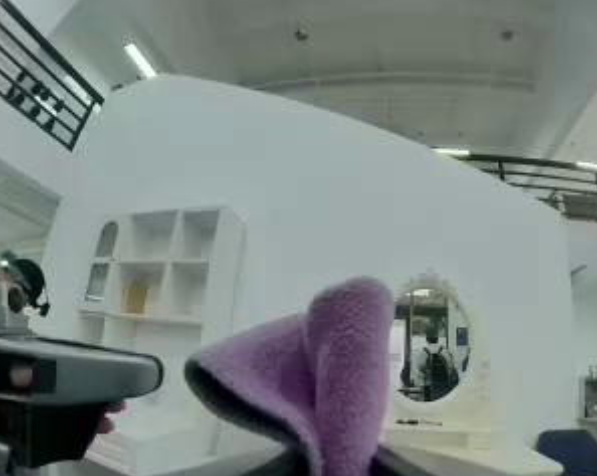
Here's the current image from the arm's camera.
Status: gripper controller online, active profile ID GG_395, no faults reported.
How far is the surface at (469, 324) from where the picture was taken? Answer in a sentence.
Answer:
From where the picture was taken, the surface at (469, 324) is about 1.27 m away.
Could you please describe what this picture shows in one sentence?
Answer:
A fuzzy purple cloth is held up in front of the camera in a white room with a shelving unit, a vanity with a mirror, and black railings up high.
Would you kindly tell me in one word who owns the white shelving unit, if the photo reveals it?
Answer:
Unknown
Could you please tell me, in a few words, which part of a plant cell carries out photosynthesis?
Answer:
The chloroplast
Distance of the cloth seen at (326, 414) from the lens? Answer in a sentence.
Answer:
The cloth seen at (326, 414) is at a depth of 0.09 m.
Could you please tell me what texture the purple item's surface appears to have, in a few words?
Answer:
Soft, fuzzy and fleecy
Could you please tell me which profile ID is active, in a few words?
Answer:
GG_395
